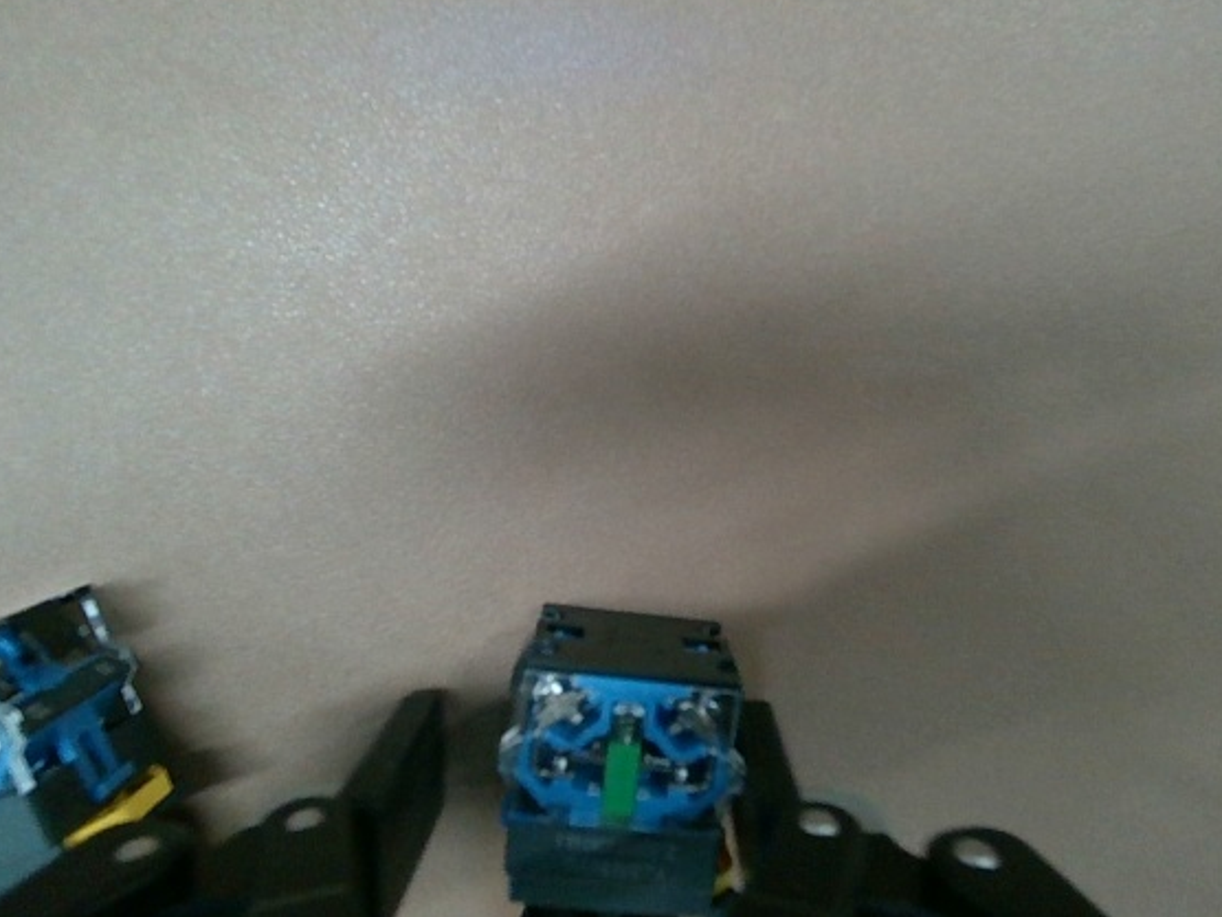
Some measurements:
To fit around the push-button switch, the fingers should spread 3.7cm.
